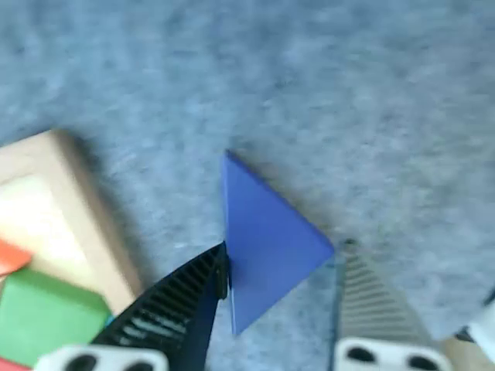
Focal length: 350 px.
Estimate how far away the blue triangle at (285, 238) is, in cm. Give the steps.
Actual span ≈ 3.2 cm
Edges: (226, 243), (324, 236)
Apparent span = √((324 − 226)² + (243 − 236)²) = 98 px
Distance = focal length × actual span ÷ apparent span = 350 × 3.2 ÷ 98 = 11.4 cm
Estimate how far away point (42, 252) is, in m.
0.123
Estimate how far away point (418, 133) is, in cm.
10.0
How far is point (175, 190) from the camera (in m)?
0.112
